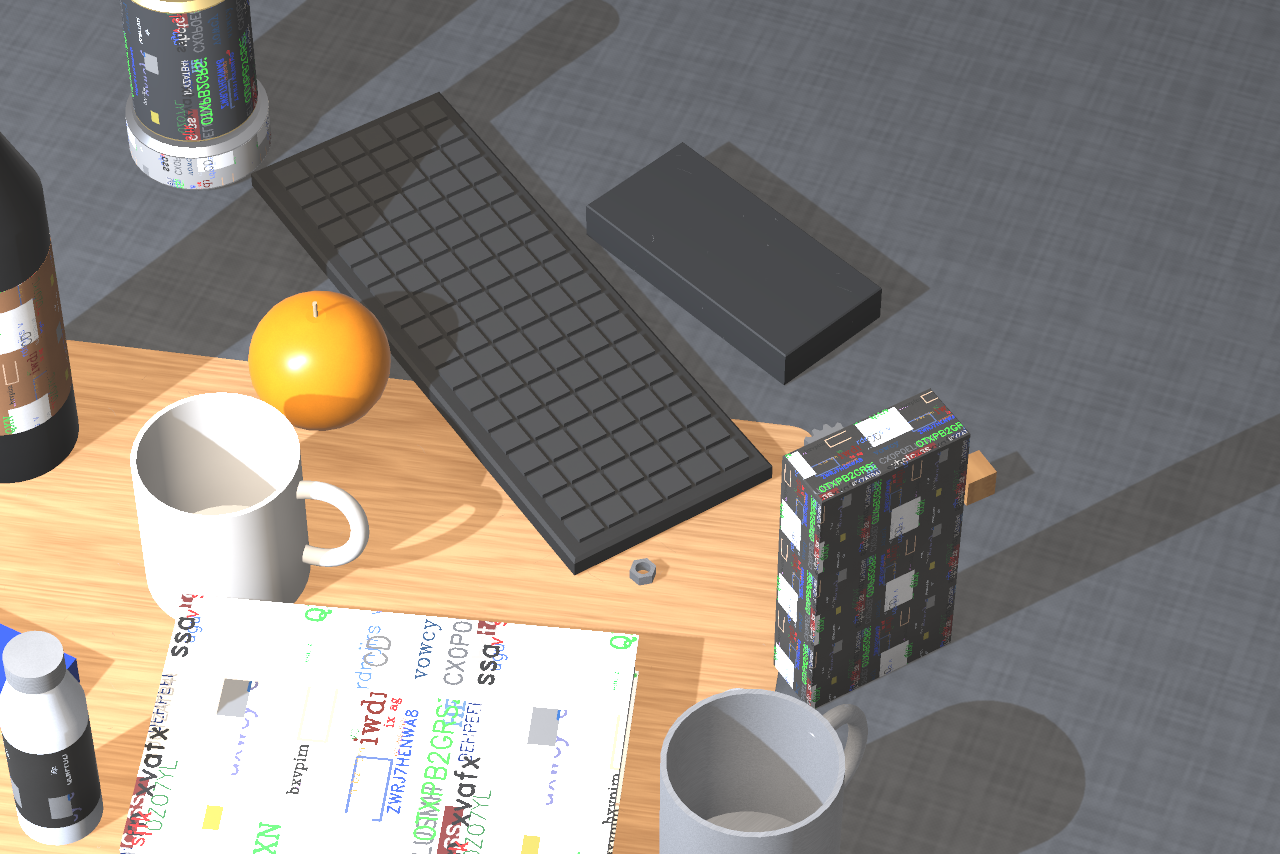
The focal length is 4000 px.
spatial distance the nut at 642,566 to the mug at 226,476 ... 0.23 m
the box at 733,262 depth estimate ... 2.30 m
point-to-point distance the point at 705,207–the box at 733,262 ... 0.05 m
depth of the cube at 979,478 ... 2.20 m
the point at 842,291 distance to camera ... 2.29 m
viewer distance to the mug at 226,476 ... 2.19 m
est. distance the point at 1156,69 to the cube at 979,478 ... 0.37 m
